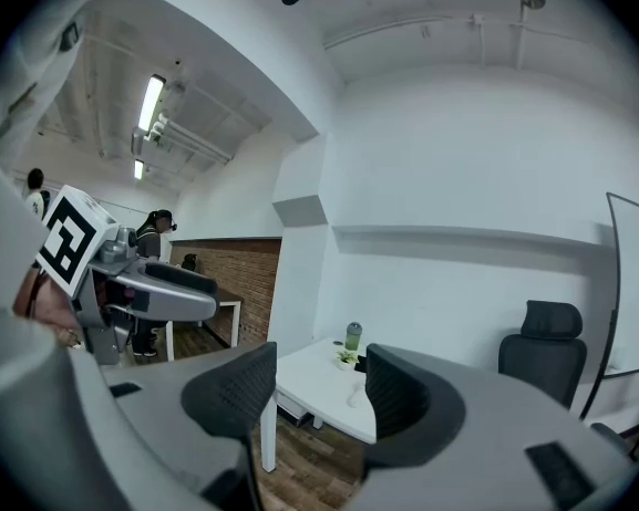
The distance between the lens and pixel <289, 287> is one hundred fifteen centimetres.
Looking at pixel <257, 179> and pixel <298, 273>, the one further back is pixel <257, 179>.
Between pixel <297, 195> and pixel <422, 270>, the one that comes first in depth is pixel <422, 270>.
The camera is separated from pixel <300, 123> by one hundred centimetres.
